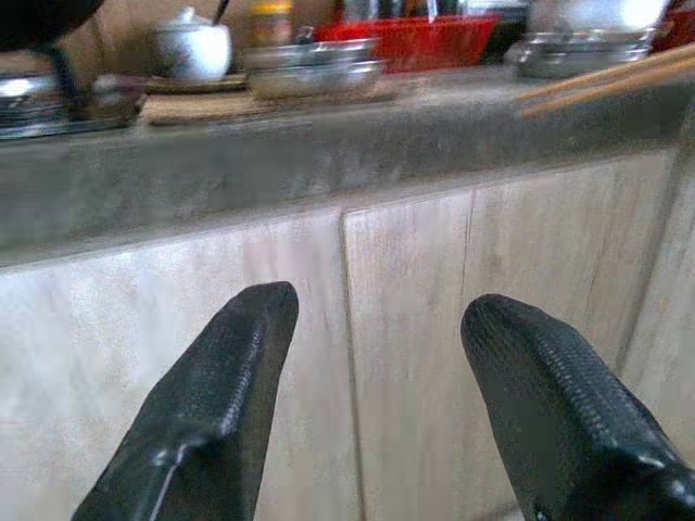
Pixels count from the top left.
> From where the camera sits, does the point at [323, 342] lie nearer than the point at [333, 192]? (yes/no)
no
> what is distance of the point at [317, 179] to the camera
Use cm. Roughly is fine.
40
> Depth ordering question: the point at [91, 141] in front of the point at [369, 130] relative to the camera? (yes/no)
yes
